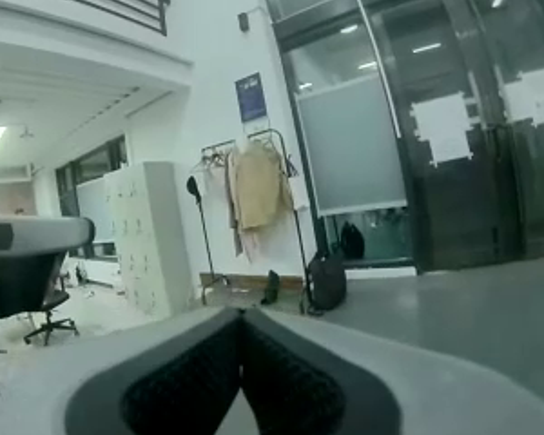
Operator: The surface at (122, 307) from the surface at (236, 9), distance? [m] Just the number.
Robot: 3.76
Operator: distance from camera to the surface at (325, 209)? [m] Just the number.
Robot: 2.67
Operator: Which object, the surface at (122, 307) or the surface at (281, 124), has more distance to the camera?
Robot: surface at (122, 307)
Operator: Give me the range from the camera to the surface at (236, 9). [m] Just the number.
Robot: 2.25
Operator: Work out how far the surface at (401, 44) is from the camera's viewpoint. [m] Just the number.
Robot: 1.97
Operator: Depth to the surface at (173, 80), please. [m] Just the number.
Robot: 2.47
